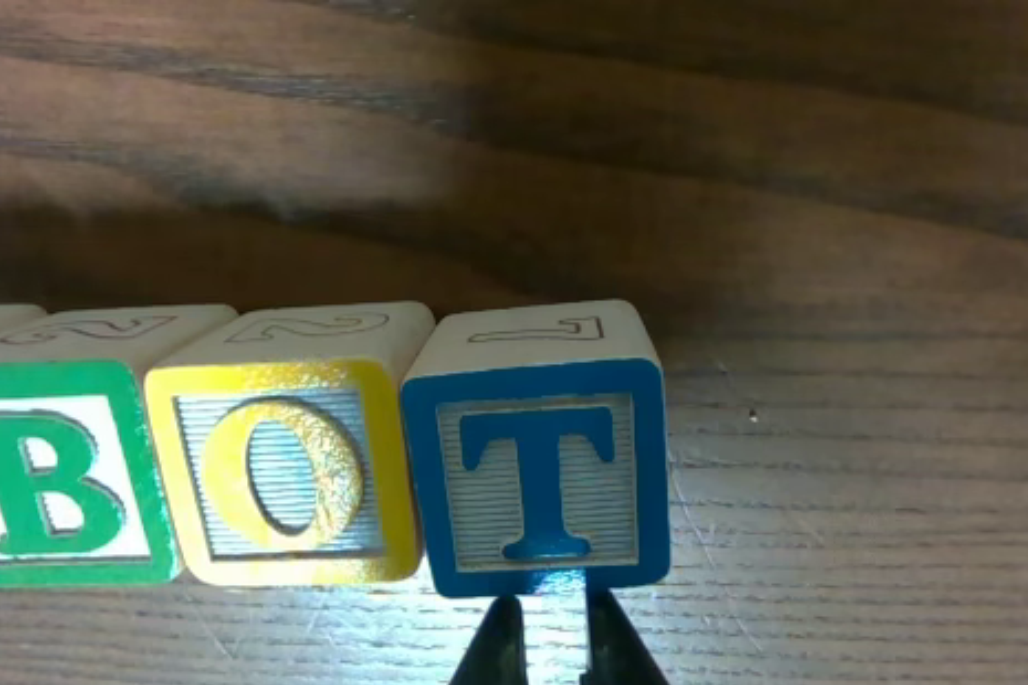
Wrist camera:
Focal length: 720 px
Edge to edge, the block at x=533, y=383 spans three centimetres.
